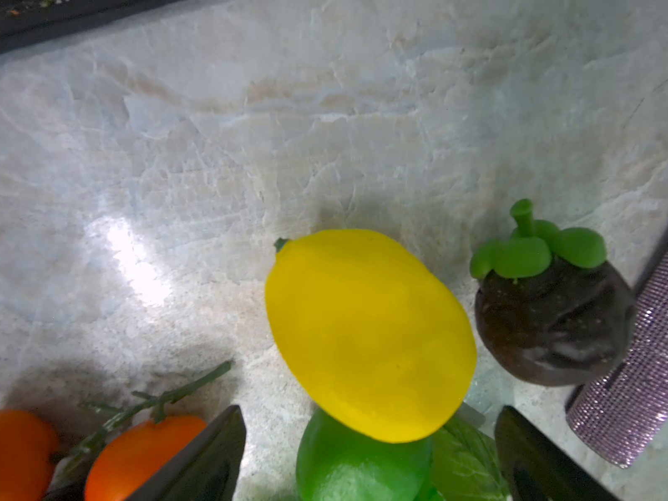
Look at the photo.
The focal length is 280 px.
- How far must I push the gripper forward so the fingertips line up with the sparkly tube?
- 4.7 cm
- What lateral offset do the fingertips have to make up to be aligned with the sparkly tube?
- right: 14.8 cm
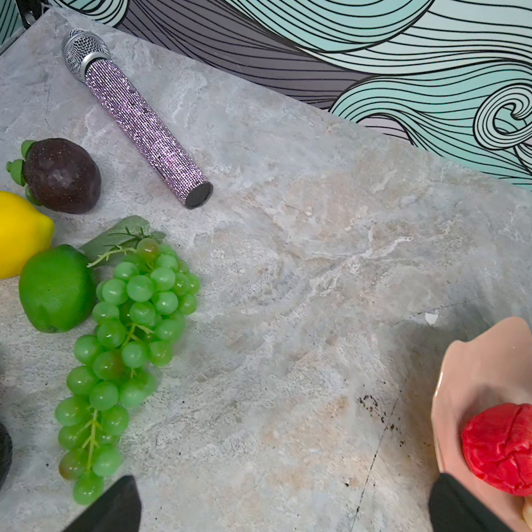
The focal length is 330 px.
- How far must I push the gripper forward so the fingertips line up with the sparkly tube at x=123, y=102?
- 34.5 cm
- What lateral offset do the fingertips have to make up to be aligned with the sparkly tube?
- left: 16.8 cm
